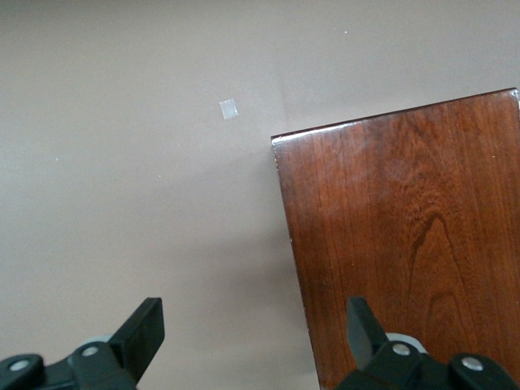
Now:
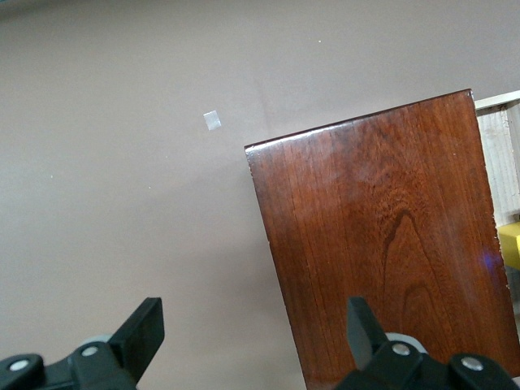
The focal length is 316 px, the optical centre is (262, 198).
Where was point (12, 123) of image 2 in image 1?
[18, 100]
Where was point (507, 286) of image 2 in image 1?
out of view
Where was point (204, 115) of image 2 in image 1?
[220, 103]
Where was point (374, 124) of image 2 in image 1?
[411, 120]
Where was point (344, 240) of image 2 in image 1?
[370, 241]
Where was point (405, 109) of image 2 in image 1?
[445, 106]
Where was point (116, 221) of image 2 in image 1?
[122, 209]
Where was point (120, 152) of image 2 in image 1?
[130, 137]
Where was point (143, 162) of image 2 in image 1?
[154, 148]
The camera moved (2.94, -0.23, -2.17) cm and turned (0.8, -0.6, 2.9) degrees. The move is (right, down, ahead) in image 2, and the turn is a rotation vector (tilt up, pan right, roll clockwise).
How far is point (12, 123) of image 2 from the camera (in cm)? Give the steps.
Match in image 1: (18, 100)
Lens distortion: small
With the camera's turn undone = (18, 100) rotated by (-0.8, 0.6, -2.9) degrees = (20, 118)
Disparity in x = 20 − 12 = 8 px, too small to triangulate
Depth ≈ 56.4 cm
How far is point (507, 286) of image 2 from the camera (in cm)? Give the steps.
Match in image 1: out of view, so can't triangulate
Depth ≈ 35.9 cm
